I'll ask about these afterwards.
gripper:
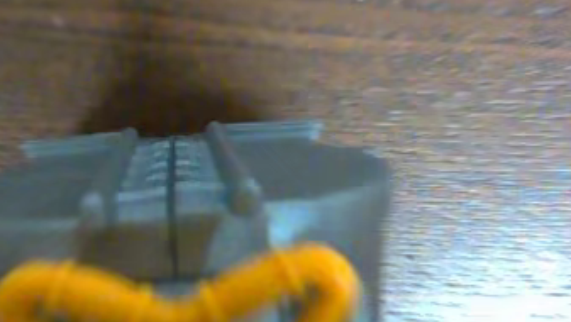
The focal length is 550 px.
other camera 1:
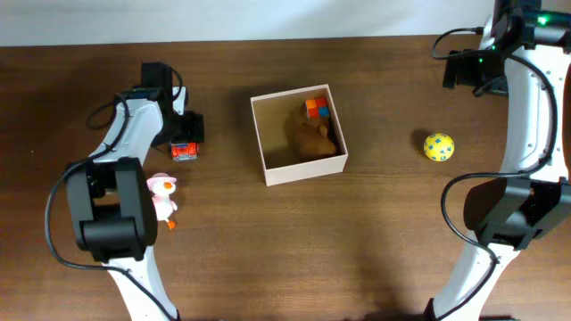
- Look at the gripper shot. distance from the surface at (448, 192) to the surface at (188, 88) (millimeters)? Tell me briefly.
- Straight line: 61 millimetres.
